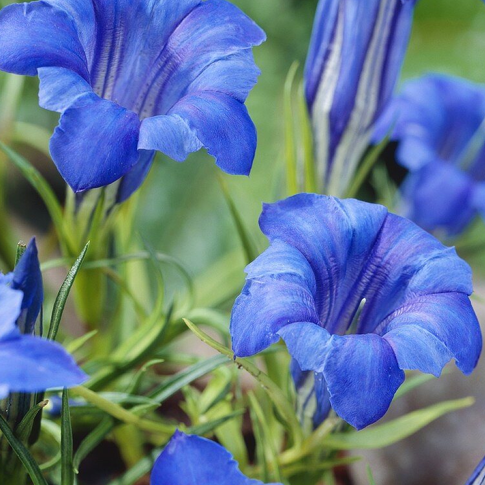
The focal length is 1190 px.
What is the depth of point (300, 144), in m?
0.242
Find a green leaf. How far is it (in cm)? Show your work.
Position in the image: (395, 427)
Opposite edges: (331, 448), (473, 401)
Size in pixels = √((473 - 331)² + (448 - 401)²) = 150 px
Real size ≈ 2.8 cm
Depth = focal length × real size / size in pixels = 1190 × 2.8 / 150 = 22.2 cm
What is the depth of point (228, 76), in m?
0.194
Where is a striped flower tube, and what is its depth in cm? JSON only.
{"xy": [356, 31], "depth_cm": 22.8}
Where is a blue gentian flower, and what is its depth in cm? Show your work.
Position in the image: (133, 70)
Opposite edges: (1, 12), (253, 125)
Size in pixels = √((253 - 1)² + (125 - 12)²) = 276 px
Real size ≈ 4.5 cm
Depth = focal length × real size / size in pixels = 1190 × 4.5 / 276 = 19.4 cm
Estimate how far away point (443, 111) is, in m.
0.289
